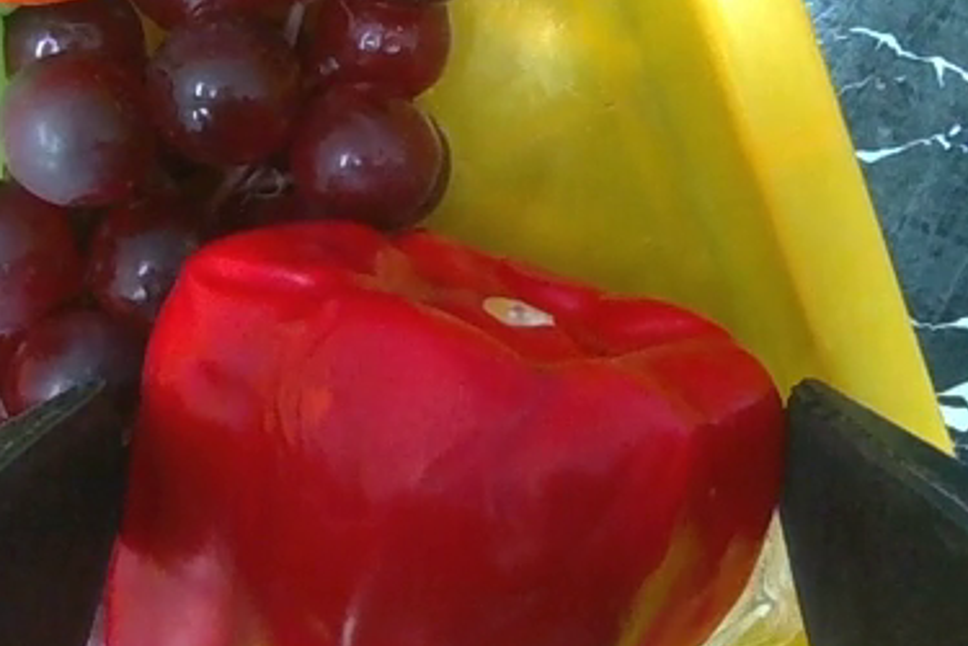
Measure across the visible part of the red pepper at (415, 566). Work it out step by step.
Physical span ≈ 7.3 cm
Endpoints: (125, 518), (718, 617)
Span in pixels = √((718 − 125)² + (617 − 518)²) = 601 px
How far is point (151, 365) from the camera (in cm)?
13.3
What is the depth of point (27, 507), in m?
0.11
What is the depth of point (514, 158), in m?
0.19
